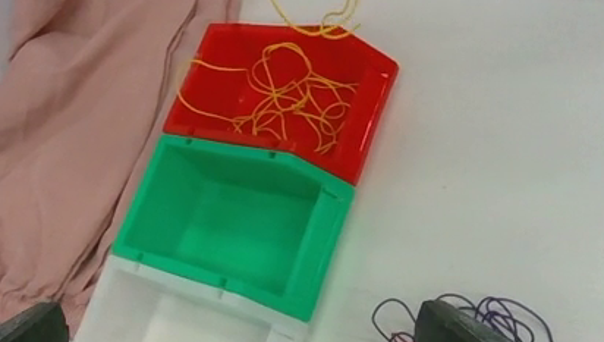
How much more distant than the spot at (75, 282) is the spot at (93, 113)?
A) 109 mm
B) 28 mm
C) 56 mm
A
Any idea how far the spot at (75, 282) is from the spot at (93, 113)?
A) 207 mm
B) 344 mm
A
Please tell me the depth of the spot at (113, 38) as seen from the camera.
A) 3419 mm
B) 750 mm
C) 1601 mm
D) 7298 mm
B
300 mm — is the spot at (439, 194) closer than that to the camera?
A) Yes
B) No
B
